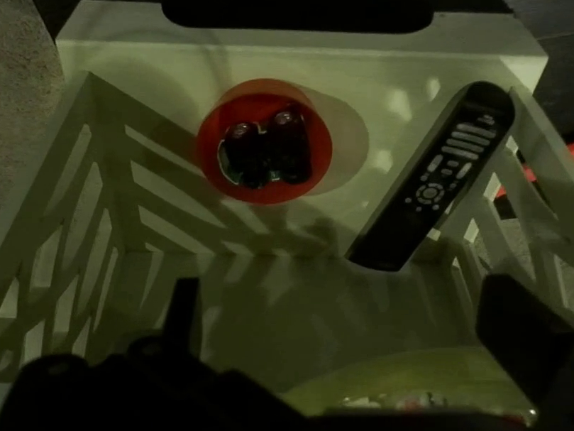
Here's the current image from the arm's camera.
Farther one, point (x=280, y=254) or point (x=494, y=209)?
Point (x=280, y=254).
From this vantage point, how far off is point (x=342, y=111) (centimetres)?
About 48.8 cm.
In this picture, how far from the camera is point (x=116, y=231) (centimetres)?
About 56.0 cm.
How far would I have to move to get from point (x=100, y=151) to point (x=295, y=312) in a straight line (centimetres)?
About 26.3 cm.
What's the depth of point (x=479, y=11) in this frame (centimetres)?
About 52.6 cm.
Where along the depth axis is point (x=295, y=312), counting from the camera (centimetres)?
About 56.5 cm.
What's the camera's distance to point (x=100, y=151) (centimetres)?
About 48.9 cm.
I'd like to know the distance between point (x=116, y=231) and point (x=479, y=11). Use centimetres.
About 43.2 cm.
